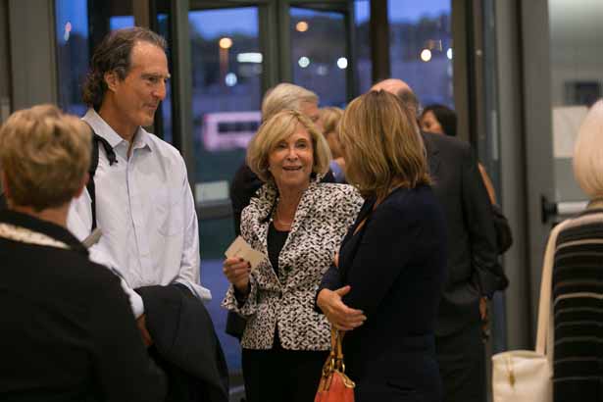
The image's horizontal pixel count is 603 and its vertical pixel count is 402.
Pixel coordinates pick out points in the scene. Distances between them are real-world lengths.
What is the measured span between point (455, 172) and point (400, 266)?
7.72 ft

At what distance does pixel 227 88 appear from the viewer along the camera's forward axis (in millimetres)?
11359

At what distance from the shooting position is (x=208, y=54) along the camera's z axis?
1125 cm

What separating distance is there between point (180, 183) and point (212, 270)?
639 centimetres

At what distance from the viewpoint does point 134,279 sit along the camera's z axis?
4.78 meters

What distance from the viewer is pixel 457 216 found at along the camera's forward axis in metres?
7.14

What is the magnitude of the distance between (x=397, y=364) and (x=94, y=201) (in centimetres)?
103

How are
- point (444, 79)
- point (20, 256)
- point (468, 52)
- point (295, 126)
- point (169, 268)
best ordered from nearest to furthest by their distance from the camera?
point (20, 256) → point (169, 268) → point (295, 126) → point (468, 52) → point (444, 79)

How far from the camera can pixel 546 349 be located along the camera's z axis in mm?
5067

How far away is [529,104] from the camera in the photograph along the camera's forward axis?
1035 cm

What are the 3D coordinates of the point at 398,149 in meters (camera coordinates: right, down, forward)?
(0.30, -0.16, 5.02)

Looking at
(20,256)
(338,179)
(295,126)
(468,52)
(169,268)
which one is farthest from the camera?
(468,52)

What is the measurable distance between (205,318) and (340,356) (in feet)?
1.55

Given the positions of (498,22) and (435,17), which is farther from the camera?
(435,17)

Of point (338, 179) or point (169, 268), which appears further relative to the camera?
point (338, 179)

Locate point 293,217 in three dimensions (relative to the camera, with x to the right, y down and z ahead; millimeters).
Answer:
(-30, 62, 6177)

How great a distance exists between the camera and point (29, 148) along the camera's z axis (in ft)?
10.6

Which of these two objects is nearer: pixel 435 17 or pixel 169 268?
pixel 169 268

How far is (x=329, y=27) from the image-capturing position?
1245cm

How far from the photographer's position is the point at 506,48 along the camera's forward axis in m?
10.3

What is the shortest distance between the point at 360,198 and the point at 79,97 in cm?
189

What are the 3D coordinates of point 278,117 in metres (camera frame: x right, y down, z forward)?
(-0.09, -0.33, 6.38)

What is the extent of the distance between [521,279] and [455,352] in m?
3.09
